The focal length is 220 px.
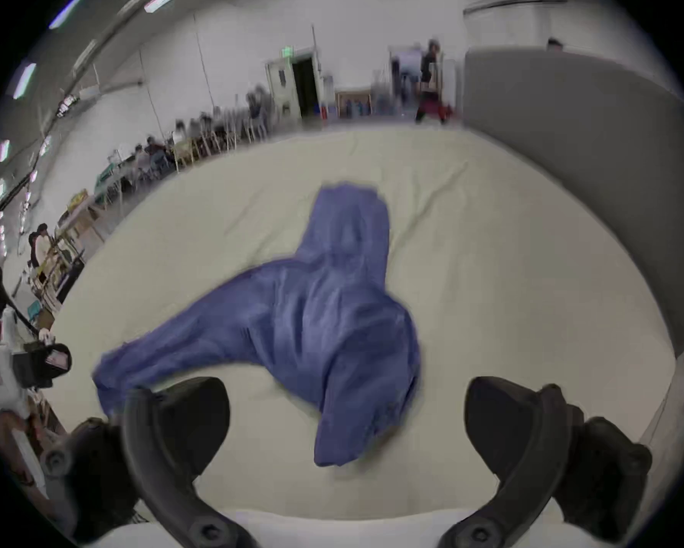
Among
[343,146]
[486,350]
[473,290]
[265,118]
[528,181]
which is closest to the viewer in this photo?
[486,350]

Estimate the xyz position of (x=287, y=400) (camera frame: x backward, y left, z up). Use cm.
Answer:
(-18.6, 5.4, -12.3)

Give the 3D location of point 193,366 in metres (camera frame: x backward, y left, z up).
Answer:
(-0.217, 0.187, -0.115)

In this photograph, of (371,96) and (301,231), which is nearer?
(301,231)

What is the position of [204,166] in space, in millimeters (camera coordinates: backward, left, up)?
(-1008, 798, 625)

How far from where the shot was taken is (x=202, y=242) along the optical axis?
0.405m

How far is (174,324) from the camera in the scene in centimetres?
25.5

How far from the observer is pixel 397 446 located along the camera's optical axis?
0.148 m

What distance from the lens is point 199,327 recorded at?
24.6 cm

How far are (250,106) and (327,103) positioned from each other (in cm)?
248.4

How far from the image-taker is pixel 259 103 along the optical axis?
371.8 centimetres

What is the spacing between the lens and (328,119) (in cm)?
516.6

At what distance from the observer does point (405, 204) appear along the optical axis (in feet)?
1.272

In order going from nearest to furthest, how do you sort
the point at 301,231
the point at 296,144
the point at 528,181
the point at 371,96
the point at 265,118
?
the point at 301,231 < the point at 528,181 < the point at 296,144 < the point at 265,118 < the point at 371,96

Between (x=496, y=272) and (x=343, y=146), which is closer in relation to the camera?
(x=496, y=272)

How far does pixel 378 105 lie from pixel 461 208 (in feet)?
21.067

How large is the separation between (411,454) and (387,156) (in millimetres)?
686

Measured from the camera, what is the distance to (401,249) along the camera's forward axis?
0.307 m

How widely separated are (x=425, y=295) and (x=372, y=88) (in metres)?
6.873

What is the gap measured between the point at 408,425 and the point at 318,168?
0.619 meters

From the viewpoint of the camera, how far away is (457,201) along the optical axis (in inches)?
15.12

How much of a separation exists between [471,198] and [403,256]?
24.6 centimetres

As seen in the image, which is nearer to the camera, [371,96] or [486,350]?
[486,350]
